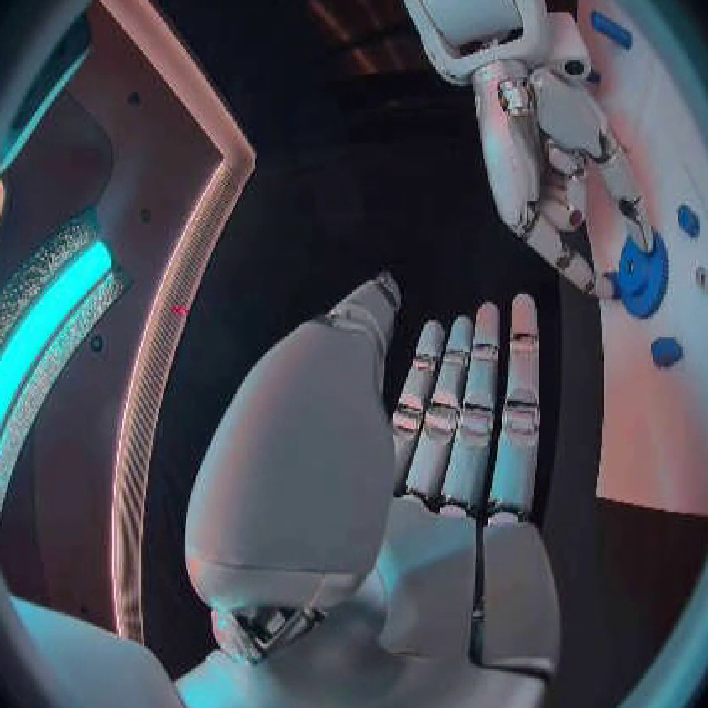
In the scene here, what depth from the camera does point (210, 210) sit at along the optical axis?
44.59 inches

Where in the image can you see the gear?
(641,270)

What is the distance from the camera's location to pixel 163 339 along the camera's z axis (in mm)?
981

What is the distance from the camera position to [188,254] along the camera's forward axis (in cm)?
106.2

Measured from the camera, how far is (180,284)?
3.403ft

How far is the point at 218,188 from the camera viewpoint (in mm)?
1160
